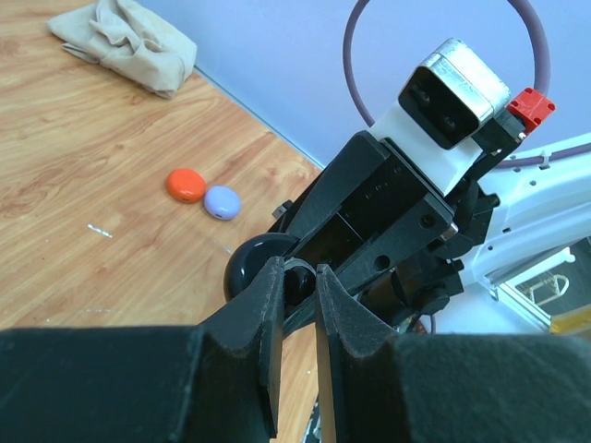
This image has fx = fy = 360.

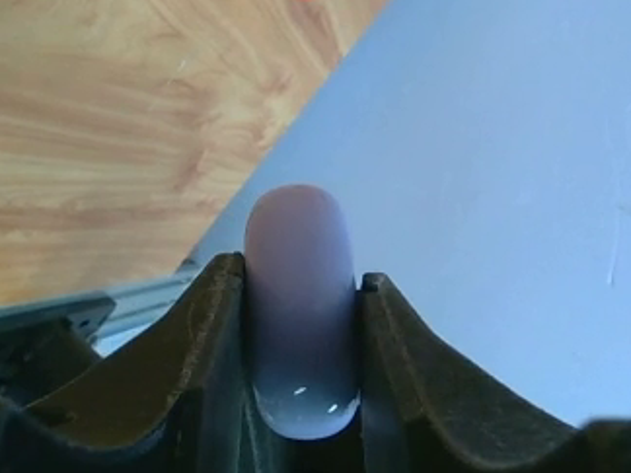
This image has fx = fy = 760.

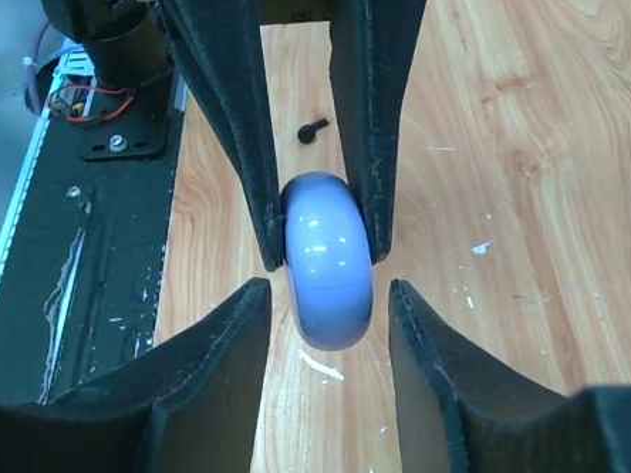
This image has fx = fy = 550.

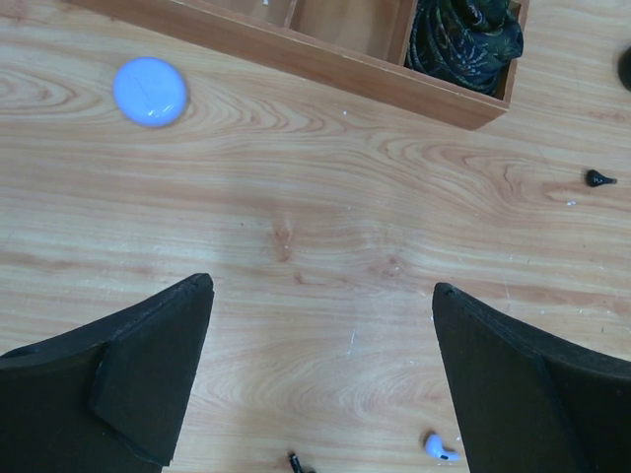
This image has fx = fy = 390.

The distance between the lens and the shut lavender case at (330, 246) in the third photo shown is 5.2 inches.
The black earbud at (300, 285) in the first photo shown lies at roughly 5.8 inches from the camera.
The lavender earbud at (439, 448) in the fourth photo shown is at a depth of 11.9 inches.
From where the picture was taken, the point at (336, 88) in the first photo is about 26.8 inches away.
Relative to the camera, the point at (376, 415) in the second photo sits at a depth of 4.1 inches.
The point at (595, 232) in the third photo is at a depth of 14.9 inches.
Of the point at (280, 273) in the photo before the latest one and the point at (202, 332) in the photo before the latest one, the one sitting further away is the point at (280, 273) in the photo before the latest one.
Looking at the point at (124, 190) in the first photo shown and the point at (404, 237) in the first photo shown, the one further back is the point at (124, 190) in the first photo shown.
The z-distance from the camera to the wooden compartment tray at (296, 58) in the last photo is 11.2 inches.
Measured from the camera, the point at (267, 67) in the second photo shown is 21.2 inches away.
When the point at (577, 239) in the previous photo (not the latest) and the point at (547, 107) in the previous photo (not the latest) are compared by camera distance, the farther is the point at (547, 107) in the previous photo (not the latest).
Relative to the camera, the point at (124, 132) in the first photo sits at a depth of 18.8 inches.
